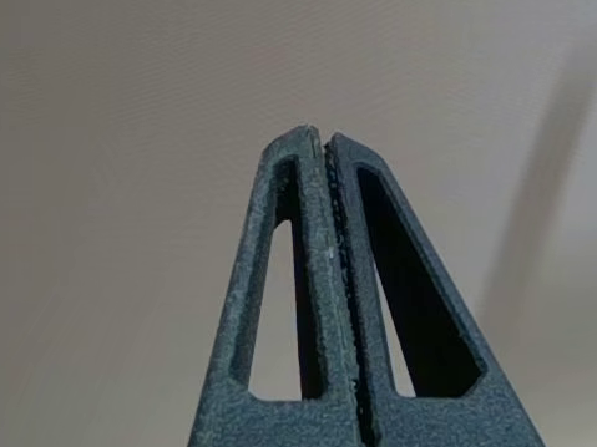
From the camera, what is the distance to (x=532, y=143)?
1.752ft

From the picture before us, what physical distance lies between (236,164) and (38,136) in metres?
0.125

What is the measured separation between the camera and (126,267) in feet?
1.891

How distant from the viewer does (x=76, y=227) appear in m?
0.547

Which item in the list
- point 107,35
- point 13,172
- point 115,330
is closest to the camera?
point 107,35

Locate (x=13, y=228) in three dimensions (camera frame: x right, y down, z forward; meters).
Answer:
(-0.194, 0.003, 0.544)

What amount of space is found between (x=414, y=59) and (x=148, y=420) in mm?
397

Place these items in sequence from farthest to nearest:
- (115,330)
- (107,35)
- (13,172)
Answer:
(115,330) > (13,172) > (107,35)

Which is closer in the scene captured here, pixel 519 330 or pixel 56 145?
pixel 56 145

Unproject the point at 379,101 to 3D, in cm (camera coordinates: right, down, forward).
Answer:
(4.9, -7.5, 50.0)

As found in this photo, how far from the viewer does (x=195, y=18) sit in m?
0.451

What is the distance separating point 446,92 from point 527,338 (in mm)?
257

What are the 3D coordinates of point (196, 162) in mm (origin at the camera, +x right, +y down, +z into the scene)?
(-66, -39, 519)

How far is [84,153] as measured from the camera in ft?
1.663

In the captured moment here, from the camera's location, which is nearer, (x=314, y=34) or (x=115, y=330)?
(x=314, y=34)

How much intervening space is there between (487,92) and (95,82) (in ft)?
0.779

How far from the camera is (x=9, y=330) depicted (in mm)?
611

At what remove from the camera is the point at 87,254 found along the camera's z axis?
0.566m

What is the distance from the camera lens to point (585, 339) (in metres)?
0.676

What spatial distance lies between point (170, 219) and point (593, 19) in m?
0.292

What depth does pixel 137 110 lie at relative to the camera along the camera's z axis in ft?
1.603

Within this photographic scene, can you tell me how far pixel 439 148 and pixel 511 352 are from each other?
0.230 meters
